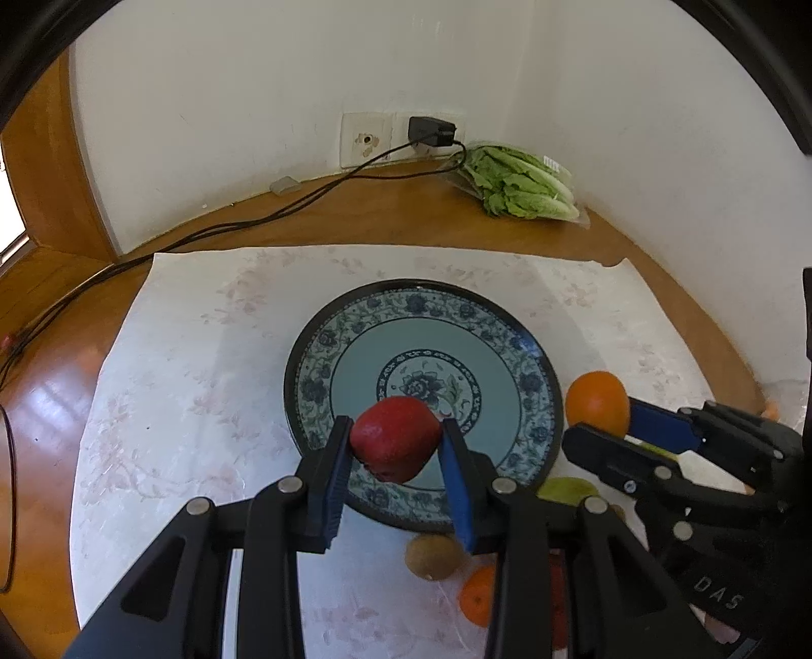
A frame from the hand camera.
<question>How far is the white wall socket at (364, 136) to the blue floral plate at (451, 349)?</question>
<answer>354 mm</answer>
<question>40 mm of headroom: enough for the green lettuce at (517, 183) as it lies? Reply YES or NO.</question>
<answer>NO</answer>
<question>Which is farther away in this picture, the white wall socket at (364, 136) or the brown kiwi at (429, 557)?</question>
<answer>the white wall socket</answer>
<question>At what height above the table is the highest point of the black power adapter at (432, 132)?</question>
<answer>92 mm</answer>
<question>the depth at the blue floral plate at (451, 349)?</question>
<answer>217 mm</answer>
